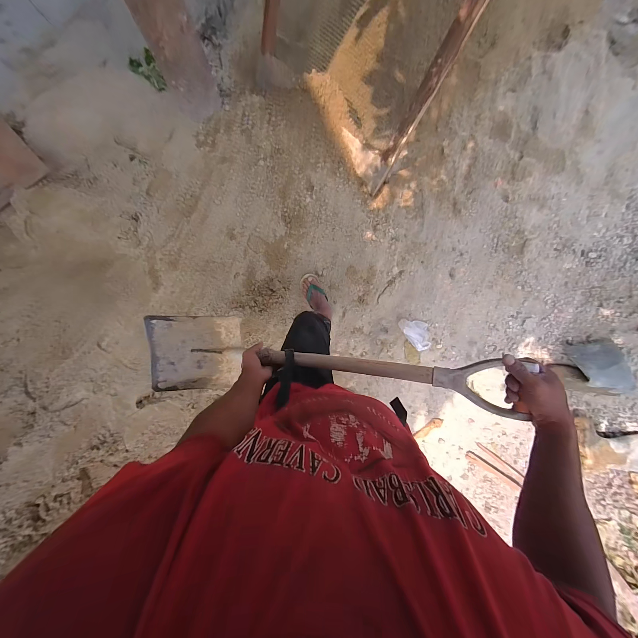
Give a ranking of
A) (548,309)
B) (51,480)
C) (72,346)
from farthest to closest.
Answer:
(548,309) → (72,346) → (51,480)

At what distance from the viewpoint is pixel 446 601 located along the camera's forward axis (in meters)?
0.17

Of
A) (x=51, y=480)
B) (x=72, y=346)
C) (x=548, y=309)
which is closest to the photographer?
(x=51, y=480)

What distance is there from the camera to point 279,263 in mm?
1356

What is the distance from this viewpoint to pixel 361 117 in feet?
4.64

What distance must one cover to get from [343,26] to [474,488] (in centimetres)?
230.9

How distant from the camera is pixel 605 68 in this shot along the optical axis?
1.38 m

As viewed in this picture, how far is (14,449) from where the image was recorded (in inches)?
40.78

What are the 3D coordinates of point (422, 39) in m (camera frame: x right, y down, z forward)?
(0.469, -1.265, 1.224)

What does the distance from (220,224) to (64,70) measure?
99.5 centimetres

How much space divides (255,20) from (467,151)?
1477 mm

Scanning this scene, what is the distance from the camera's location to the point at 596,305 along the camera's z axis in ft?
4.25

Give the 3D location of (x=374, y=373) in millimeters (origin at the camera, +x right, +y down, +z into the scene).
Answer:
(129, 126, 628)

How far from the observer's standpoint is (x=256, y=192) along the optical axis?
1375 mm

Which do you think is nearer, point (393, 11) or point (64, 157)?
point (393, 11)

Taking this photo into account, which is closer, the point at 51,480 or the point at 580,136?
the point at 51,480

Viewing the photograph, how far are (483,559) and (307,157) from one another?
58.68 inches

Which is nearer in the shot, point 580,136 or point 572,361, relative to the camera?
point 572,361

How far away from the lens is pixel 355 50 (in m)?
1.28

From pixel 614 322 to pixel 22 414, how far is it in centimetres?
258.5

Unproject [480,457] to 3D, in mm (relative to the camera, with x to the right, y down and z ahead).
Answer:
(809, 694, 1353)

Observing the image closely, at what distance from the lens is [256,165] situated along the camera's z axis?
1364 mm

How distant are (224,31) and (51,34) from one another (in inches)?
34.39
